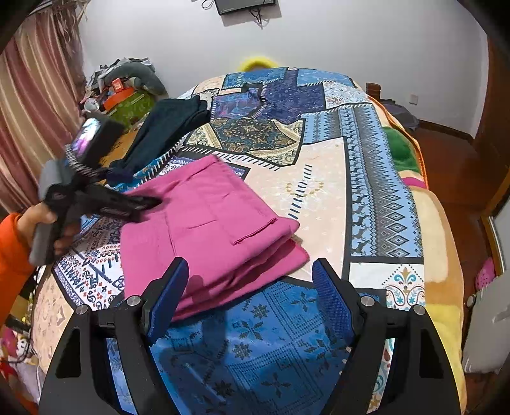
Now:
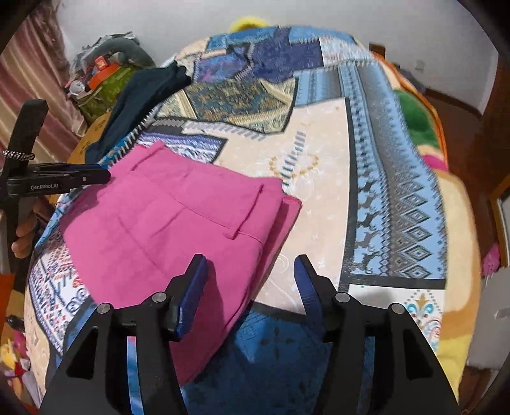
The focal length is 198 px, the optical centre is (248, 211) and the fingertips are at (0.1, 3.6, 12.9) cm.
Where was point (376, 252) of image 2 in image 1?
[367, 240]
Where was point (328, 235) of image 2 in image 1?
[333, 231]
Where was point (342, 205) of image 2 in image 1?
[341, 212]
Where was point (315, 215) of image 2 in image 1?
[322, 219]
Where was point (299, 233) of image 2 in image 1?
[312, 231]
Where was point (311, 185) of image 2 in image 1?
[318, 201]
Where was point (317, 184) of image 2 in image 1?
[323, 200]
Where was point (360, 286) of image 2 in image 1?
[358, 263]
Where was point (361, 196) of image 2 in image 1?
[355, 205]
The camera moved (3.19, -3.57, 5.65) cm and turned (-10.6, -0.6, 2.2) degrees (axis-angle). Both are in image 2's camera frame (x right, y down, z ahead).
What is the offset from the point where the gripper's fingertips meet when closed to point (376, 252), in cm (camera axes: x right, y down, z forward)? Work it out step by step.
Match in image 1: (367, 240)
Lens distortion: noticeable, but triangulation still works here
Corrected for the turn = (367, 240) rotated by (10.6, 0.6, -2.2) degrees = (369, 199)
Disparity in y = 199 - 252 = -53 px
Pixels from centre = 199 - 211 = -12 px
Depth = (focal length * move down - pixels from centre * move ahead) / disparity = (198 * (-3.57) - (-12) * 5.65) / (-53) = (-706.86 - (-67.8)) / (-53) = -639.06 / (-53) = 12.1 cm
Right of the camera ≈ 9.4 cm
Down from the camera ≈ 3.0 cm
Offset = (right, down, depth) - fingertips = (9.4, 3.0, 12.1) - (0.1, 3.6, 12.9) = (9.3, -0.6, -0.8) cm
Between the fingers? no
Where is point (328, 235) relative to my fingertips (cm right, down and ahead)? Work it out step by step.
Match in image 1: (333, 231)
Lens distortion: small
Corrected for the turn = (333, 231) rotated by (10.6, 0.6, -2.2) degrees = (335, 191)
Disparity in y = 191 - 235 = -44 px
Pixels from centre = 191 - 211 = -20 px
Depth = (focal length * move down - pixels from centre * move ahead) / disparity = (198 * (-3.57) - (-20) * 5.65) / (-44) = (-706.86 - (-113)) / (-44) = -593.86 / (-44) = 13.5 cm
Right of the camera ≈ 5.8 cm
Down from the camera ≈ 1.7 cm
Offset = (right, down, depth) - fingertips = (5.8, 1.7, 13.5) - (0.1, 3.6, 12.9) = (5.7, -1.9, 0.6) cm
Between the fingers? no
